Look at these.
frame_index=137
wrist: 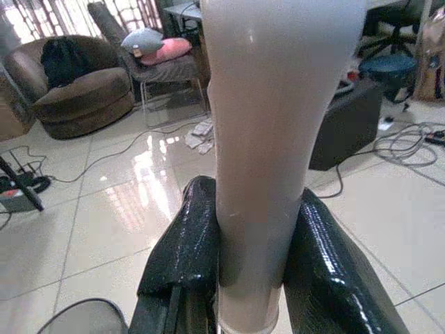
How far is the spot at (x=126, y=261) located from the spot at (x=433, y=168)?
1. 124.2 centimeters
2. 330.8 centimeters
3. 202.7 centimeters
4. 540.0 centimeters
1
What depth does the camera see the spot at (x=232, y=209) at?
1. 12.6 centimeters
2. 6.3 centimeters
2
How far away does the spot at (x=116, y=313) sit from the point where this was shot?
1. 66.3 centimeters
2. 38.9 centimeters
1
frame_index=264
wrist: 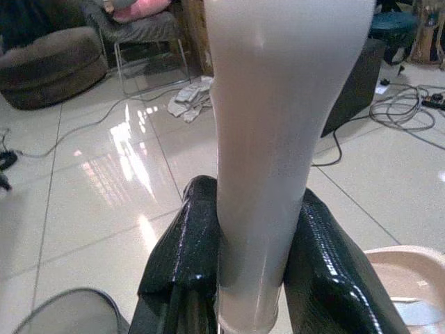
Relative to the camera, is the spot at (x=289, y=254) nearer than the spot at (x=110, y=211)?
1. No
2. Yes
2
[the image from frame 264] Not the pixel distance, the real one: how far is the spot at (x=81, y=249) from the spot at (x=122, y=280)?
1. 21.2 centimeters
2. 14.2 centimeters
1
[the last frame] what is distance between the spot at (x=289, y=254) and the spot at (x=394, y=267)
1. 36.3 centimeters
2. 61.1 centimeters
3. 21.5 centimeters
2
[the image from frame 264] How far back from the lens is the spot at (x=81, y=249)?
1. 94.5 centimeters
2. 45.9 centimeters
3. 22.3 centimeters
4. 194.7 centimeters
1
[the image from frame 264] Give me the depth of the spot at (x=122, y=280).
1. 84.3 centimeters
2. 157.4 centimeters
1
